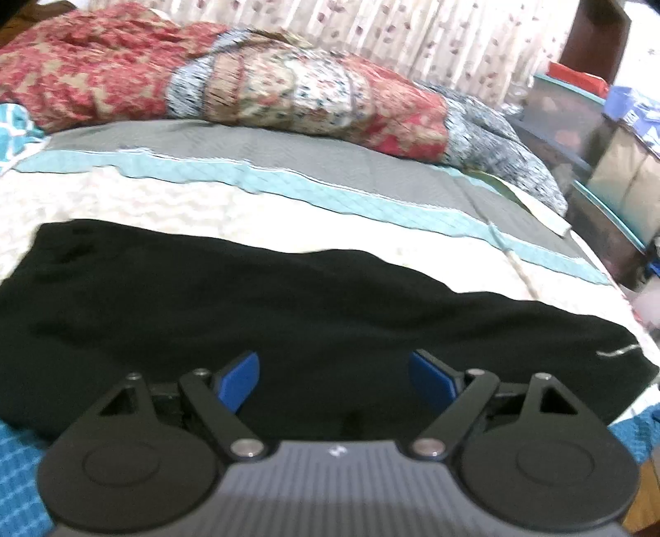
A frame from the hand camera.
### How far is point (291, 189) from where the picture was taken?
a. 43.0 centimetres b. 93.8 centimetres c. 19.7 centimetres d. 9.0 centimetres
a. 43.0 centimetres

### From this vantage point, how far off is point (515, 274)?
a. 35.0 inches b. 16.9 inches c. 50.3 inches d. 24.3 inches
b. 16.9 inches

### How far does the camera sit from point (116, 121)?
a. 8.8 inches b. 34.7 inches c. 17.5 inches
c. 17.5 inches

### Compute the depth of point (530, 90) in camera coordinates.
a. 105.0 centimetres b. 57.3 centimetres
a. 105.0 centimetres

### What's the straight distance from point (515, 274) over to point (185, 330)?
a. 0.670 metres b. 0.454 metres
b. 0.454 metres

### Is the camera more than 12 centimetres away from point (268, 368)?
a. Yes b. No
a. Yes

